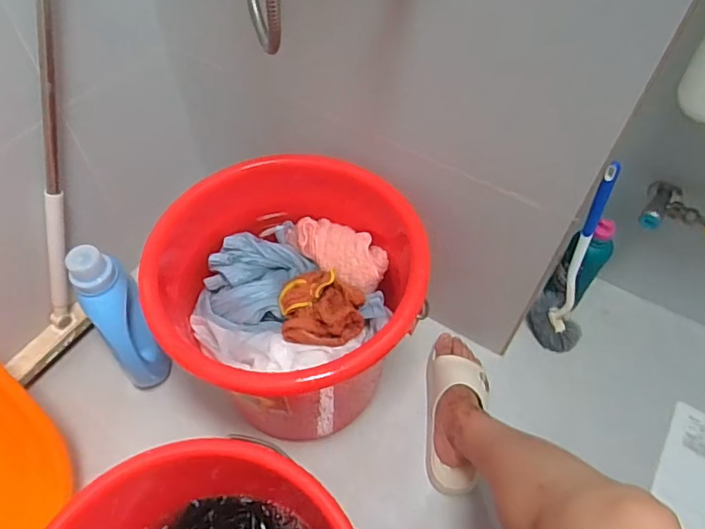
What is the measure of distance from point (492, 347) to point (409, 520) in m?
0.325

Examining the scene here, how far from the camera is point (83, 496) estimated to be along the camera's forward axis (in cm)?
52.2

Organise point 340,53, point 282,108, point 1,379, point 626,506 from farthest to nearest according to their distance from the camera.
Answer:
point 282,108
point 340,53
point 1,379
point 626,506

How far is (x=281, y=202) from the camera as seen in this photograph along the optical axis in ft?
2.550

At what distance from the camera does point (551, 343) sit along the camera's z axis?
94.2 centimetres

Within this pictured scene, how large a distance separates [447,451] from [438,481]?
4.7 centimetres

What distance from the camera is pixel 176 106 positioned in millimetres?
841

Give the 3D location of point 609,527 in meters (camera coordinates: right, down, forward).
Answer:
(0.200, 0.205, 0.413)

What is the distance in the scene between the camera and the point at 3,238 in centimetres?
75.0

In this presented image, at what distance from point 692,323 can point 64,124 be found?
109.9cm

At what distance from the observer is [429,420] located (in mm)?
857

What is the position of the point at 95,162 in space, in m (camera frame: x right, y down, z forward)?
(-0.401, -0.159, 0.793)

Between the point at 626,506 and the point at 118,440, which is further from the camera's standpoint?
the point at 118,440

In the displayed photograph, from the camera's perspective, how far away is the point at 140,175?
0.851 meters

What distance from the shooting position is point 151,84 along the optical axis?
804 mm

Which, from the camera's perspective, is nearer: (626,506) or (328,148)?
(626,506)

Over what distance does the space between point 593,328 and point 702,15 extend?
1.889 feet

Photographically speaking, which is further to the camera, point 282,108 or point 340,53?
point 282,108

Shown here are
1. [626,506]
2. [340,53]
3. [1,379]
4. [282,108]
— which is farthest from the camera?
[282,108]

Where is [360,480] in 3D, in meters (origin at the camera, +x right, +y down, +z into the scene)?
(0.013, 0.350, 0.845)

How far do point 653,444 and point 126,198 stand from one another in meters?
0.964

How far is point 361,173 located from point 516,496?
1.419 feet

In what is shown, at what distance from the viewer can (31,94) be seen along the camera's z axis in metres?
0.676
